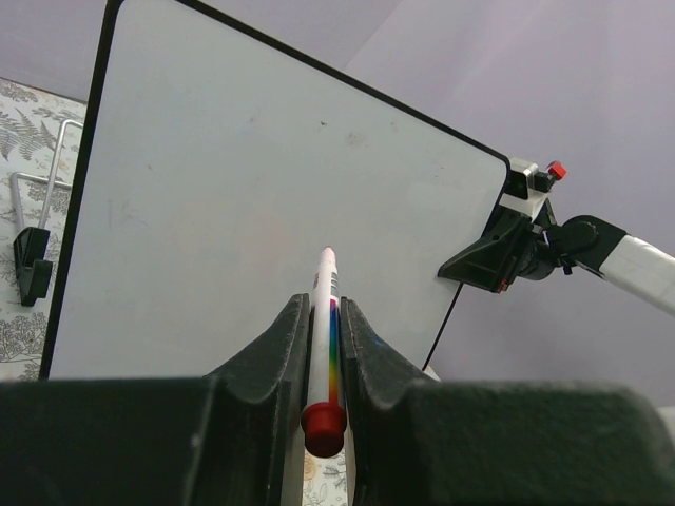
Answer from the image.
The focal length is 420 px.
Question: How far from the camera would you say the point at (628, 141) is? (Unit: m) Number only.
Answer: 0.685

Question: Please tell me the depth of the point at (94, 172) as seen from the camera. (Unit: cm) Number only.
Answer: 22.5

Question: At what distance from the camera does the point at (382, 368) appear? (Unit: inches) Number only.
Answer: 3.3

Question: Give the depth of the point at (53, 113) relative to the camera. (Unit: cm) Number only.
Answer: 54.0

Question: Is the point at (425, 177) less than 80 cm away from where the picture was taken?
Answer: yes

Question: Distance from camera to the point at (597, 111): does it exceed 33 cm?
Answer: yes

